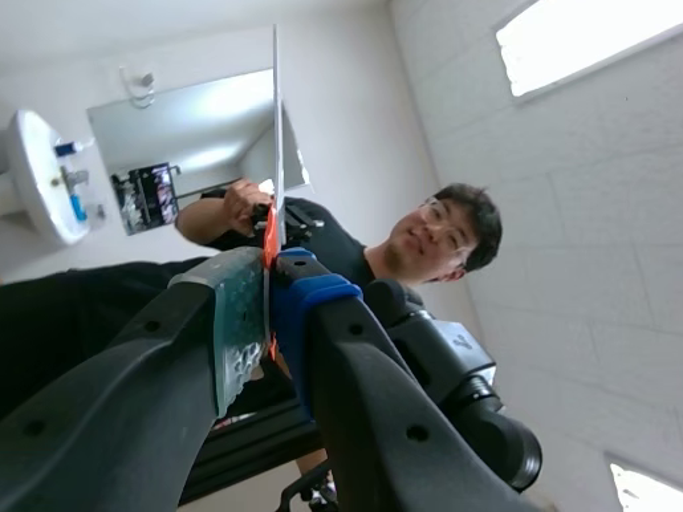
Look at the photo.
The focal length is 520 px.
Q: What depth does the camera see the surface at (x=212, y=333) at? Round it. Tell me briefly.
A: I'd estimate 10 centimetres.
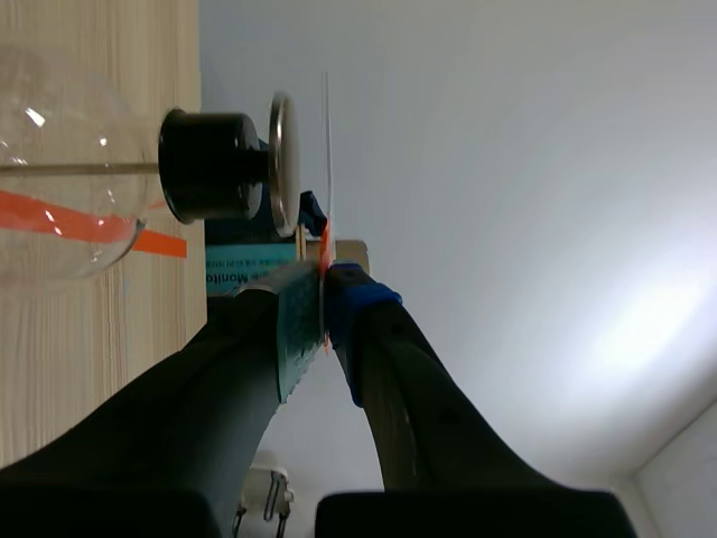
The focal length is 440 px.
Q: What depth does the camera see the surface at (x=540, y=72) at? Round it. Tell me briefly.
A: I'd estimate 89 centimetres.
